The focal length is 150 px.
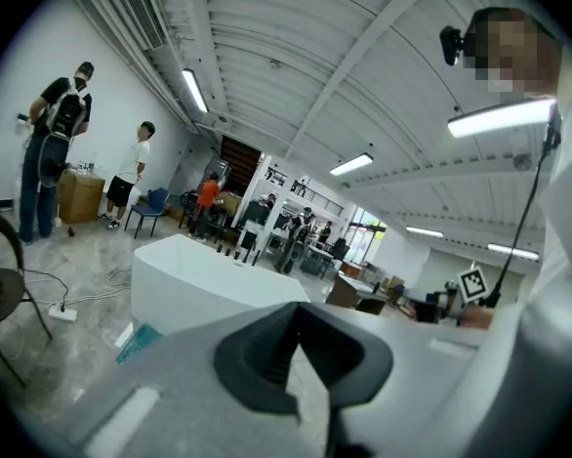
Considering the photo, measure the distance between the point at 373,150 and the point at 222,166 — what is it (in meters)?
3.727

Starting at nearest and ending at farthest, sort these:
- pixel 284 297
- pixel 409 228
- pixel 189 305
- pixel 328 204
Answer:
pixel 189 305, pixel 284 297, pixel 409 228, pixel 328 204

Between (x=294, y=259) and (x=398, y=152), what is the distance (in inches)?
115.08

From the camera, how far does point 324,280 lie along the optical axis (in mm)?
4128

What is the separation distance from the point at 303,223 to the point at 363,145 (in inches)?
79.29

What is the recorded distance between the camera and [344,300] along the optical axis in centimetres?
188.6

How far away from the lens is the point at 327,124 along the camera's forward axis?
2.111 meters

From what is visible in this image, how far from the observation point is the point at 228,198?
3.767 metres

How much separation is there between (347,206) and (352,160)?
387.1cm

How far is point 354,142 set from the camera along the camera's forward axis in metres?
2.207

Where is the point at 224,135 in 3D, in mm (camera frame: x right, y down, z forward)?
(-1872, -2813, 3839)

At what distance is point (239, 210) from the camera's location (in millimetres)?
4110

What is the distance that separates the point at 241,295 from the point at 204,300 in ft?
0.846

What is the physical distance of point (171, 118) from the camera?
2.910 metres

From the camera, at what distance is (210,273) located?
106.8 cm

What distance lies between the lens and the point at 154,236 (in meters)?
2.136

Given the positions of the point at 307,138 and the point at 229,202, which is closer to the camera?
the point at 307,138

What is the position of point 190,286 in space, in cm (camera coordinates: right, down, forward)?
(-62.1, 37.2, 83.3)

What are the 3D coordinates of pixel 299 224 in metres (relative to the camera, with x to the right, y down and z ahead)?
(0.304, -0.113, 3.372)

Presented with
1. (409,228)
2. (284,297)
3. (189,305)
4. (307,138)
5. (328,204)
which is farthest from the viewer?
(328,204)

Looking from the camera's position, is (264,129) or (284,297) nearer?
(284,297)

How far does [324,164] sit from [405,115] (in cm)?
242.5

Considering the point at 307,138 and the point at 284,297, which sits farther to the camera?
the point at 307,138
